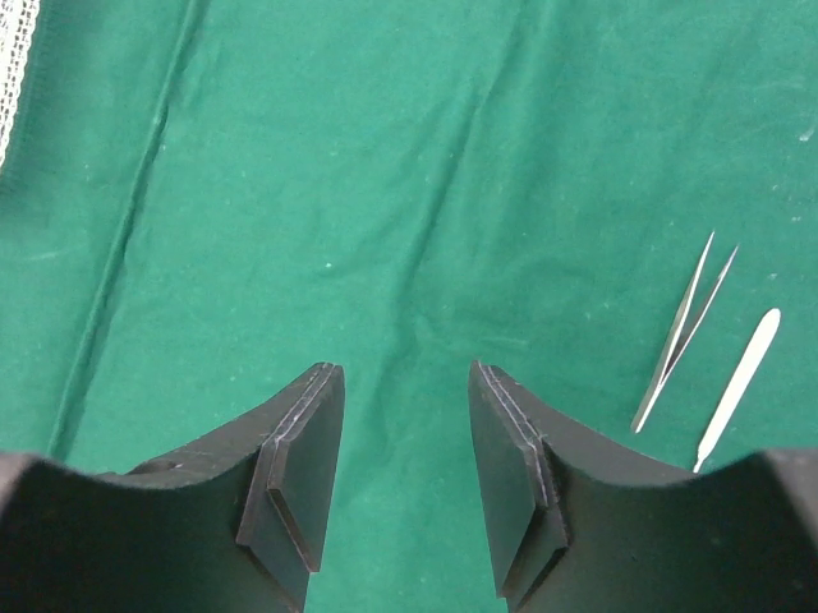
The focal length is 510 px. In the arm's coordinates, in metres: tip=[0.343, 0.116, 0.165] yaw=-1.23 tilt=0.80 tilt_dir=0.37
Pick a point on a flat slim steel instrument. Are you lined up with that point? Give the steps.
Flat slim steel instrument: pixel (740, 385)
Spot straight below the gripper: (407, 317)
Gap right in the image ≈ 0.207 m
Gap up in the image ≈ -0.042 m
Image right, in the arm's axes = (cos(yaw), sin(yaw)) = (cos(-1.23), sin(-1.23)) = (0.334, -0.942)
Image up, in the arm's axes = (-sin(yaw), cos(yaw)) = (0.942, 0.334)
Move = gap right · image right + gap up · image up = 0.207 · (0.334, -0.942) + (-0.042) · (0.942, 0.334) = (0.030, -0.209) m
Goal = tip + move = (0.343, 0.116) + (0.030, -0.209) = (0.373, -0.093) m
Distance to move = √(0.030² + (-0.209)²) = 0.211 m
Lined up (within 0.02 m)? 0.211 ≥ 0.02, so no
